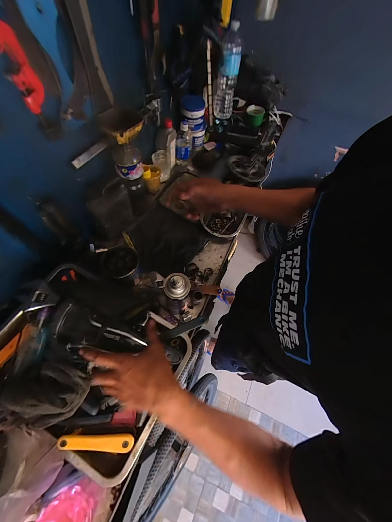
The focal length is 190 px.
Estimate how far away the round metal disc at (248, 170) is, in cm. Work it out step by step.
Edge pixels: (227, 159), (264, 176)
Actual span ≈ 17.0 cm
Span in pixels = √((264 - 227)² + (176 - 159)²) = 41 px
Distance = focal length · actual span / span in pixels = 190 · 17.0 / 41 = 78.8 cm
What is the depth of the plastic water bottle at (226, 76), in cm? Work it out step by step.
Edge pixels: (236, 19), (220, 120)
Actual span ≈ 45.9 cm
Span in pixels = √((236 - 220)² + (120 - 19)²) = 102 px
Distance = focal length · actual span / span in pixels = 190 · 45.9 / 102 = 85.5 cm
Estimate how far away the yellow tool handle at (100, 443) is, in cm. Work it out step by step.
Edge pixels: (57, 443), (134, 443)
Actual span ≈ 14.3 cm
Span in pixels = 134 - 57 = 77 px
Distance = focal length · actual span / span in pixels = 190 · 14.3 / 77 = 35.3 cm
